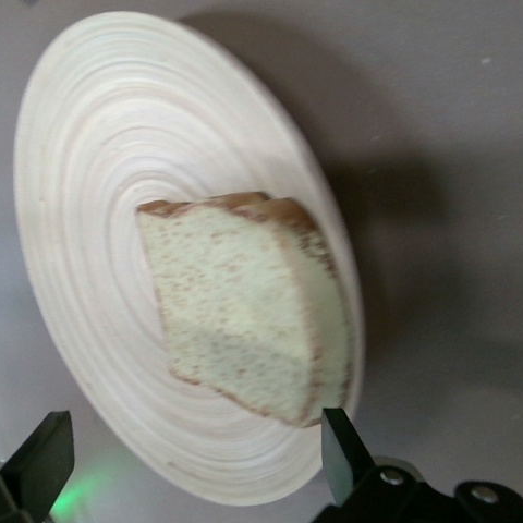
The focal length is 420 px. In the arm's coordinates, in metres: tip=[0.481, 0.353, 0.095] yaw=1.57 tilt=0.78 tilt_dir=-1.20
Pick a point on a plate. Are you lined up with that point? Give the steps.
Plate: at (114, 143)
Where the gripper would land if lowered vertically: (264, 366)
Gap right in the image ≈ -0.144 m
Gap up in the image ≈ 0.089 m
Image right, in the arm's axes = (cos(yaw), sin(yaw)) = (cos(1.57), sin(1.57)) = (0.001, 1.000)
Image up, in the arm's axes = (-sin(yaw), cos(yaw)) = (-1.000, 0.001)
Move = gap right × image right + gap up × image up = -0.144 × (0.001, 1.000) + 0.089 × (-1.000, 0.001) = (-0.089, -0.144) m
Goal = tip + move = (0.481, 0.353) + (-0.089, -0.144) = (0.392, 0.209) m
Distance to move = √((-0.089)² + (-0.144)²) = 0.169 m
Lined up (within 0.02 m)? 0.169 ≥ 0.02, so no
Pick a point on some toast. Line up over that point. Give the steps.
Toast: at (238, 316)
Where the gripper would land if lowered vertically: (264, 366)
Gap right in the image ≈ -0.020 m
Gap up in the image ≈ 0.017 m
Image right, in the arm's axes = (cos(yaw), sin(yaw)) = (cos(1.57), sin(1.57)) = (0.001, 1.000)
Image up, in the arm's axes = (-sin(yaw), cos(yaw)) = (-1.000, 0.001)
Move = gap right × image right + gap up × image up = -0.020 × (0.001, 1.000) + 0.017 × (-1.000, 0.001) = (-0.017, -0.020) m
Goal = tip + move = (0.481, 0.353) + (-0.017, -0.020) = (0.464, 0.333) m
Distance to move = √((-0.017)² + (-0.020)²) = 0.026 m
Lined up already (within 0.02 m)? 0.026 ≥ 0.02, so no
